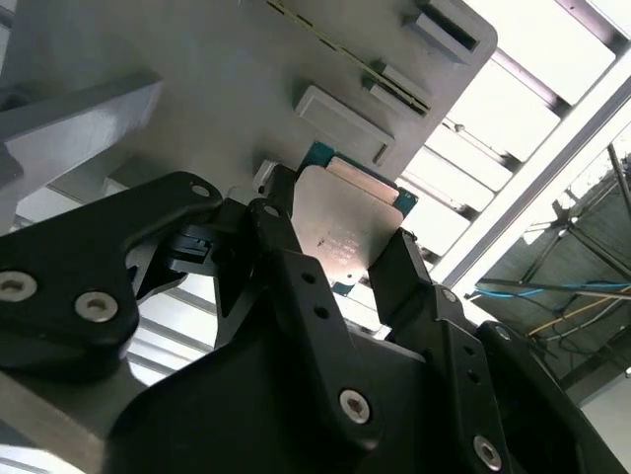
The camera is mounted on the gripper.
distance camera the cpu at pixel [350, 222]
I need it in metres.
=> Maybe 0.143 metres.
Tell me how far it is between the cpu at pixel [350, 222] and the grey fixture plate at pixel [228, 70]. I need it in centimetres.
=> My estimate is 12.1 centimetres.
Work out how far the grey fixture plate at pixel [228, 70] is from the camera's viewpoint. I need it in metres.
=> I'd say 0.208 metres.
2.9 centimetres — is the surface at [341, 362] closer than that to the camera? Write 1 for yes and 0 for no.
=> 0
